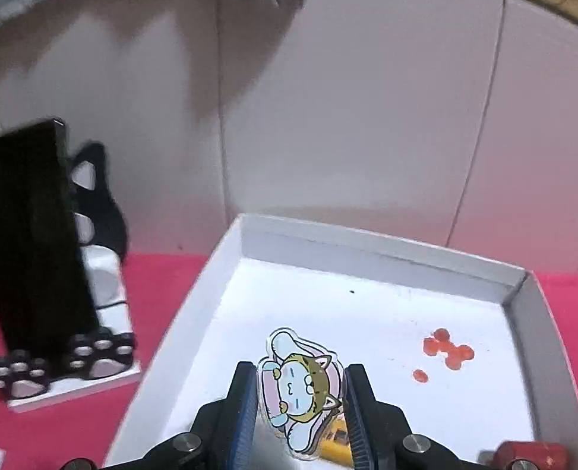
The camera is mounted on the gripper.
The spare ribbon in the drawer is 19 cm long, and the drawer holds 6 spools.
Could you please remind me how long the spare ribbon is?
19 cm
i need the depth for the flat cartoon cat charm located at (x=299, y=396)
~10.6 cm
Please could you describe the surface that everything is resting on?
A pinkish-red surface
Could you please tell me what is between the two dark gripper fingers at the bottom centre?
It is a flat charm with a cartoon cat on it.
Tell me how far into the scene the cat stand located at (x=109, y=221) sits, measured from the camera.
~24.0 cm
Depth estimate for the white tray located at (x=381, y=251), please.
~28.2 cm
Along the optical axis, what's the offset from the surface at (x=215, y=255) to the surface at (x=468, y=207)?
~4.0 cm
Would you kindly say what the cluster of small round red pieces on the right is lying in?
The small red pieces are lying in a white tray.
